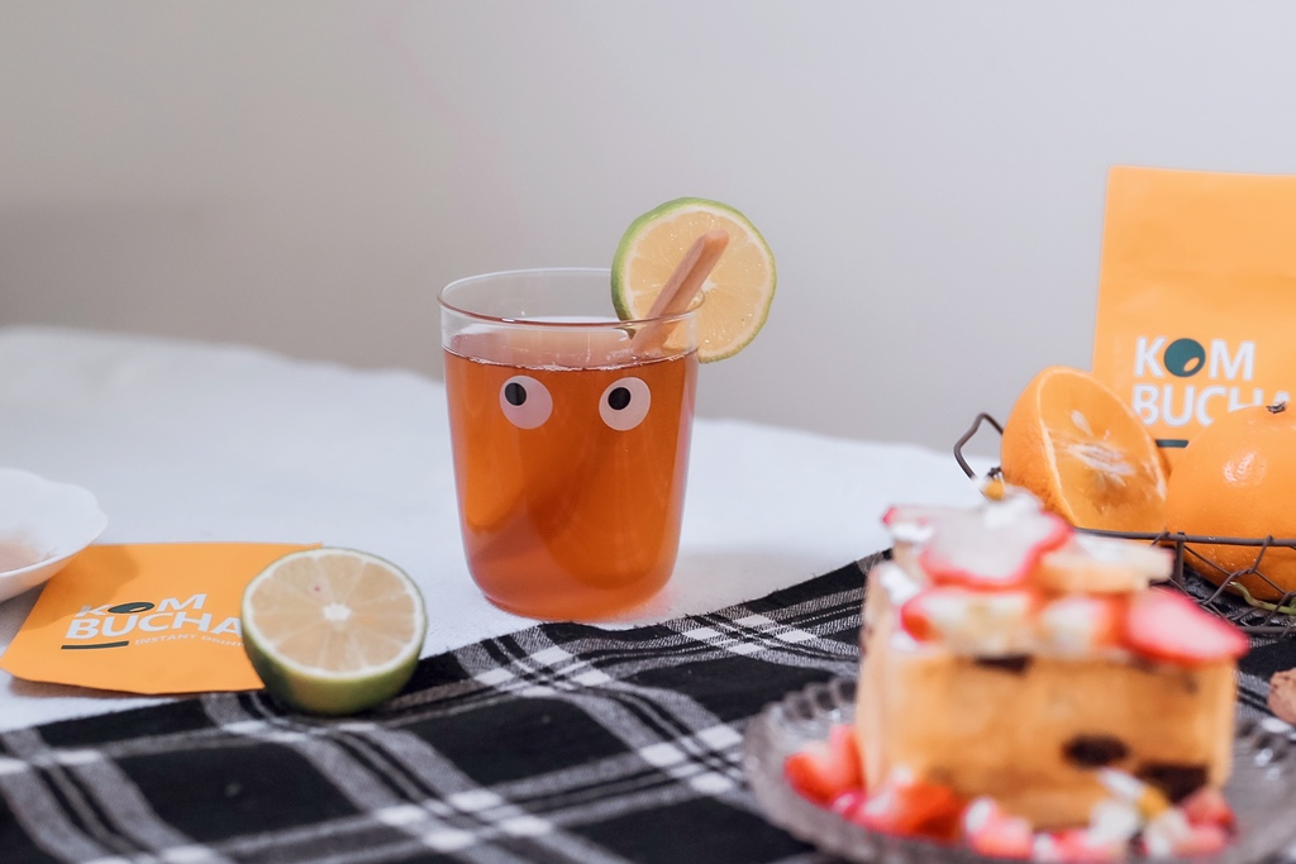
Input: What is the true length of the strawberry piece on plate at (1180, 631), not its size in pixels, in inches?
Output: About 1.1 inches
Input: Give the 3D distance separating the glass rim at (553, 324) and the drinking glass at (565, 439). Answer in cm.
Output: About 4.0 centimetres
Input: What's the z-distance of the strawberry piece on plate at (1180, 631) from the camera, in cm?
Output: About 45.8 centimetres
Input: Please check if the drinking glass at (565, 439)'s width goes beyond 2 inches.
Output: Yes
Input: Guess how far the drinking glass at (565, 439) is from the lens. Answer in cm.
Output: About 60.5 centimetres
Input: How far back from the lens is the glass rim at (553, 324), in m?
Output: About 0.584 metres
